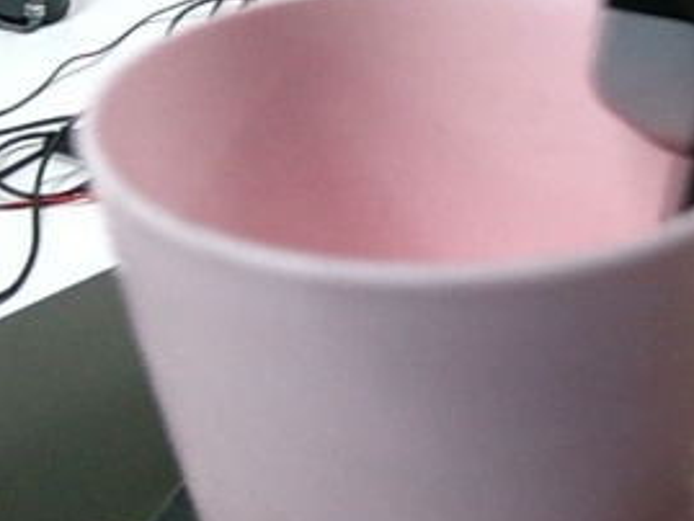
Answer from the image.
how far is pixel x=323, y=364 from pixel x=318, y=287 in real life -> 0.3 in
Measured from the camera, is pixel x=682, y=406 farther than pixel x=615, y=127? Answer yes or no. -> no
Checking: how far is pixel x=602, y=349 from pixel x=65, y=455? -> 23.3 in
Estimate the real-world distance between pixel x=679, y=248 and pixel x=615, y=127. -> 1.8 in
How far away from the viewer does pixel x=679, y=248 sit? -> 3.2 in
